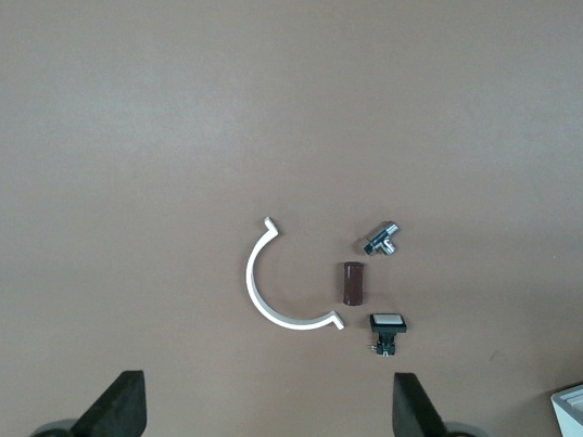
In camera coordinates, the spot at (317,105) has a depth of 60.6 centimeters.
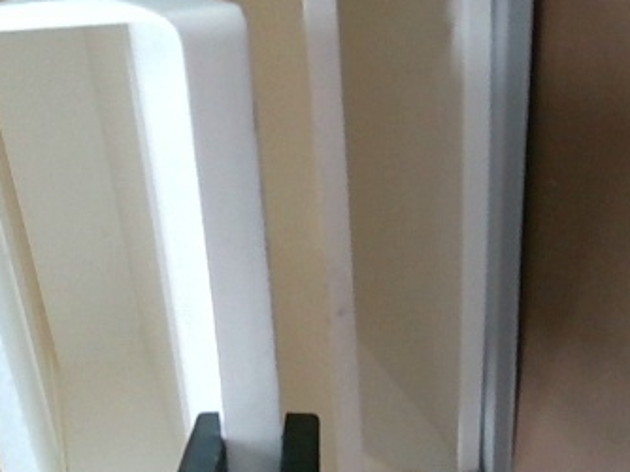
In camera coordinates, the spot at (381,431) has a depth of 39.6 centimeters.
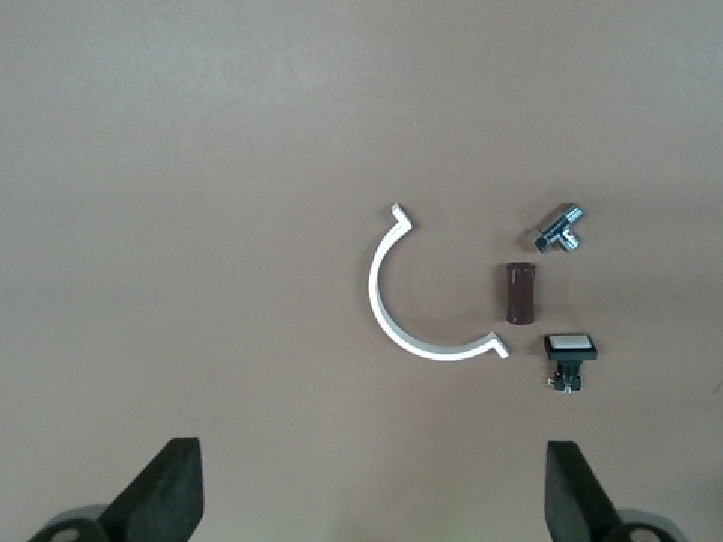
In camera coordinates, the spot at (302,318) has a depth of 65.4 centimeters.
